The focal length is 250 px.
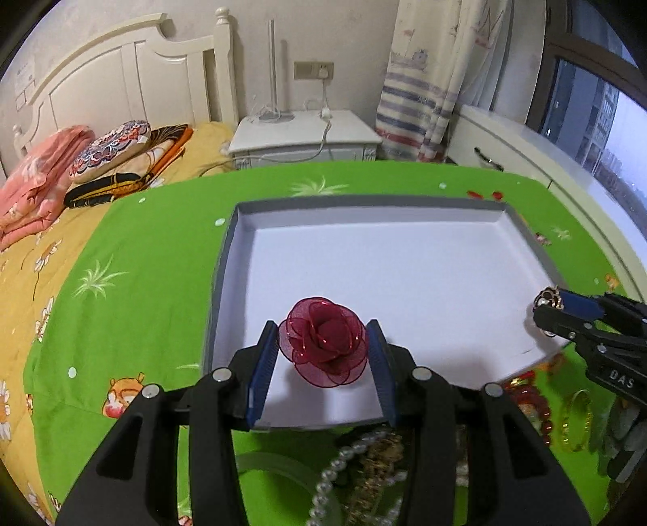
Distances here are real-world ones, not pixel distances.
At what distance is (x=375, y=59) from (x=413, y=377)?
49.98 inches

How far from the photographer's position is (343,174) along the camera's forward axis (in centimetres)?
29.3

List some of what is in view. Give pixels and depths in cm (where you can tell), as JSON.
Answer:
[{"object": "pearl strand", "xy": [344, 457]}, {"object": "gold bangle", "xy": [576, 421]}, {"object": "grey box", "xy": [225, 259], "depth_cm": 16.5}]

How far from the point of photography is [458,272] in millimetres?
193

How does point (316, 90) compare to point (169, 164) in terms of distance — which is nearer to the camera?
point (169, 164)

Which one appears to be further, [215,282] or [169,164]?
[169,164]

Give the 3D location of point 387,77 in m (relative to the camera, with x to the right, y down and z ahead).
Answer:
(0.248, -0.724, 0.733)

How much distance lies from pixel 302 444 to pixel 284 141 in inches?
32.16

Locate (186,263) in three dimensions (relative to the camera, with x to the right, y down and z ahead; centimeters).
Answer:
(-11.9, -0.2, 19.5)

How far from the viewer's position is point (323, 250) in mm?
205

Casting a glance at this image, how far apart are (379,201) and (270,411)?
18.9 cm

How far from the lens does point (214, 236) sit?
21.8 centimetres

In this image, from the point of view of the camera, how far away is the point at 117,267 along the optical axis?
0.188 metres

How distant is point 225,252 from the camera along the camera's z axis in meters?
0.168

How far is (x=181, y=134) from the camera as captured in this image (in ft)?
2.526

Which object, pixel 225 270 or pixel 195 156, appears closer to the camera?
pixel 225 270

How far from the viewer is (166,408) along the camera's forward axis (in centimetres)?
5.9

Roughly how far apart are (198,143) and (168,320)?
86.0 centimetres
